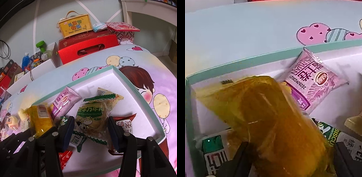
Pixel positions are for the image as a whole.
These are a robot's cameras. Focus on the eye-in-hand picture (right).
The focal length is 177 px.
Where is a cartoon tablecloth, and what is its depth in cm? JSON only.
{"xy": [234, 32], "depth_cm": 24.3}
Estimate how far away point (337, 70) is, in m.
0.232
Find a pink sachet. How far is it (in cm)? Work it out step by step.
Location: (315, 82)
Edge pixels: (290, 67), (326, 97)
Span in pixels = √((326 - 290)² + (97 - 67)²) = 47 px
Physical span ≈ 4.8 cm
Depth = focal length × physical span / span in pixels = 177 × 4.8 / 47 = 18.1 cm
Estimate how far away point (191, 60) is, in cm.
20.6
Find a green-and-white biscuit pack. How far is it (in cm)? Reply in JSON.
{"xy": [213, 153], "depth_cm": 13.1}
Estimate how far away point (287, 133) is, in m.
0.092
